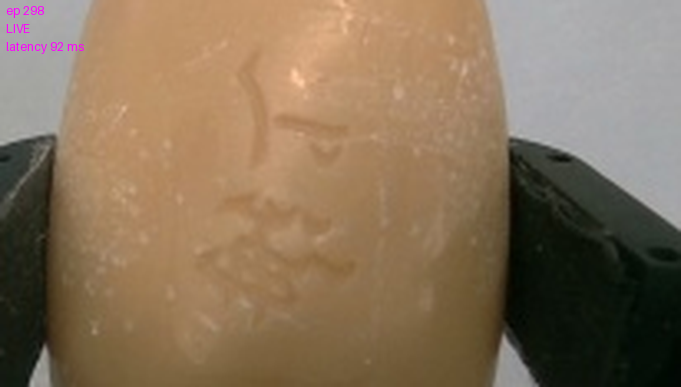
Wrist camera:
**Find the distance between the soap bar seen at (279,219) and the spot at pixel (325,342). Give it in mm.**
14 millimeters

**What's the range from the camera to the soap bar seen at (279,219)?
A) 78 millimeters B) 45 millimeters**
A)

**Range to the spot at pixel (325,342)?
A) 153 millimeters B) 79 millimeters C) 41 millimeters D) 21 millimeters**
B)

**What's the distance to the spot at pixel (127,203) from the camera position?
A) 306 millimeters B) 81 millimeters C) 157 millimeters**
B)

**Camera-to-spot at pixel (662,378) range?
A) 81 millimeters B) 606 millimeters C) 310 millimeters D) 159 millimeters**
A)

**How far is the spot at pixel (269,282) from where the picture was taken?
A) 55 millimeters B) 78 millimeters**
B)

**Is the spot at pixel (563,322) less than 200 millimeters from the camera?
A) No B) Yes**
B)

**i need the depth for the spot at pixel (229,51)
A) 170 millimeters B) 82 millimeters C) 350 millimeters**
B)

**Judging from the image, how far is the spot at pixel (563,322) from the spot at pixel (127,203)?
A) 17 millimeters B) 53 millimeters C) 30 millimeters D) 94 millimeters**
B)

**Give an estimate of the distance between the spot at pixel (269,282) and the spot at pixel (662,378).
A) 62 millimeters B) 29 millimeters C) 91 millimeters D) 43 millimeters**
D)

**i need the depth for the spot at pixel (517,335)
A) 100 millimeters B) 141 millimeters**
A)

